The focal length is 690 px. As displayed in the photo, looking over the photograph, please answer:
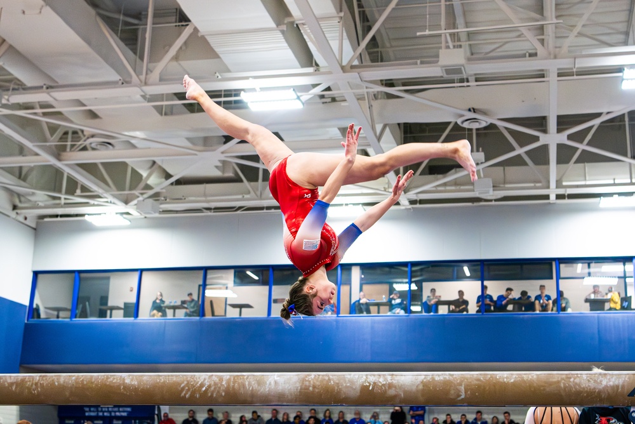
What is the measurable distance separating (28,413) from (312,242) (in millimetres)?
18721

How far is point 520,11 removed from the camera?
1246 centimetres

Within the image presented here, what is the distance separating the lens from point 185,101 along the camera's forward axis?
12.7 m

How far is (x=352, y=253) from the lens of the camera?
760 inches

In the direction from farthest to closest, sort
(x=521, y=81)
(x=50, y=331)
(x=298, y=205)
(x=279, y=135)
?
1. (x=50, y=331)
2. (x=279, y=135)
3. (x=521, y=81)
4. (x=298, y=205)

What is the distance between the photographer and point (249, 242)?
20000 millimetres

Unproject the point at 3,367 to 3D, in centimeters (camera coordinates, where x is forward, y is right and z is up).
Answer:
(1934, -880, -437)

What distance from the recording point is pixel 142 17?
13602mm

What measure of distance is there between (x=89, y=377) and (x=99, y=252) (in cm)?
1684

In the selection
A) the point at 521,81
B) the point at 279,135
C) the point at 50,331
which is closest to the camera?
the point at 521,81

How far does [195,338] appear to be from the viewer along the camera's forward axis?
760 inches

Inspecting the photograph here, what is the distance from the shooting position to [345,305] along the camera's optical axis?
62.9ft

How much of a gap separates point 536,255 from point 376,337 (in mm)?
4735

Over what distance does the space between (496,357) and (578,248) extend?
141 inches

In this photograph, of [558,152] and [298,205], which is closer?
[298,205]

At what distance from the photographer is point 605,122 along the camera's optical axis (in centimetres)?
1820

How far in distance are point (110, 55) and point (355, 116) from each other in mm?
4542

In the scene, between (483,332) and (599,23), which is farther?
(483,332)

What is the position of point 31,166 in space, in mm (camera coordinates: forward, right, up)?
(19625, -8134, 1291)

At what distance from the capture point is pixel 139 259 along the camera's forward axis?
2056 centimetres

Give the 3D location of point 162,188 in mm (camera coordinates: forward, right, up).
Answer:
(20109, -4505, 675)

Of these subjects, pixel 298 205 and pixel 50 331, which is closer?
pixel 298 205

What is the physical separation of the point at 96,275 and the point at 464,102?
1299cm
